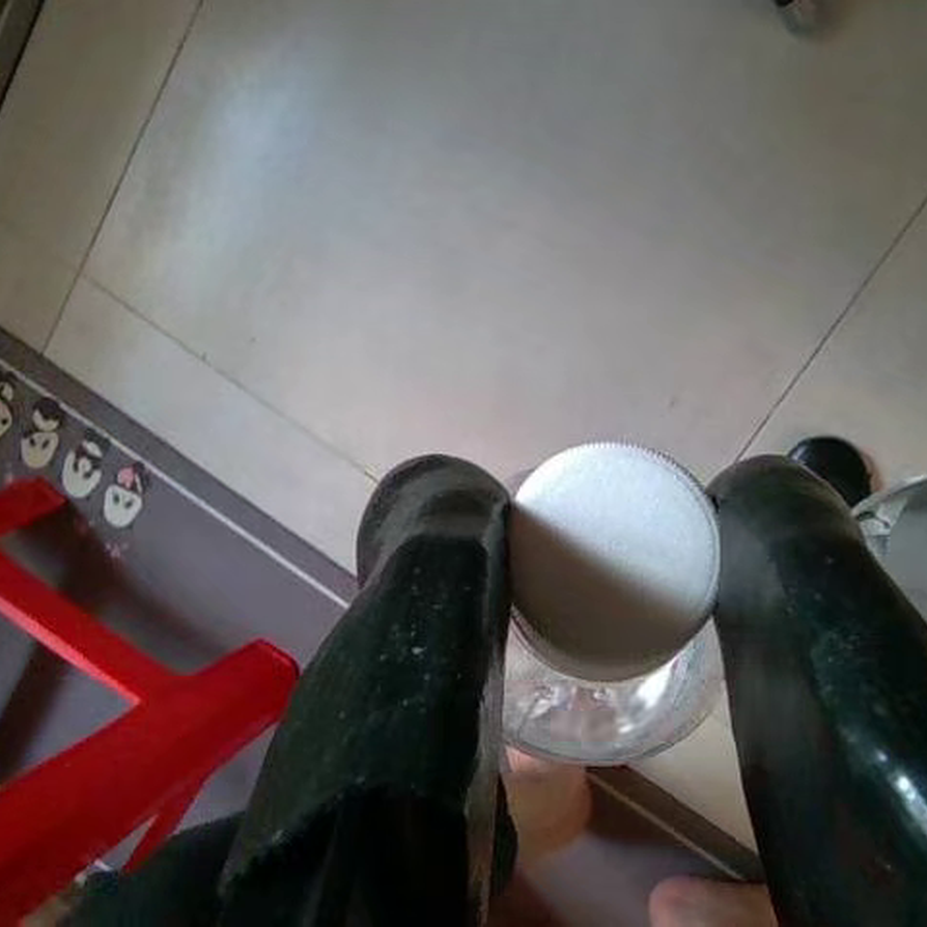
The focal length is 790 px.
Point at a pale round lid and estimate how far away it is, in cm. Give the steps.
Location: (613, 532)
Edges: (614, 445), (614, 678)
Size in the image = 678 - 445 = 233 px
Real size ≈ 2.7 cm
Distance from the camera = focal length × real size / size in the image = 790 × 2.7 / 233 = 9.2 cm
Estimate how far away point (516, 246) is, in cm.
64.3
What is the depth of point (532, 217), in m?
0.637
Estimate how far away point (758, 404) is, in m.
0.625
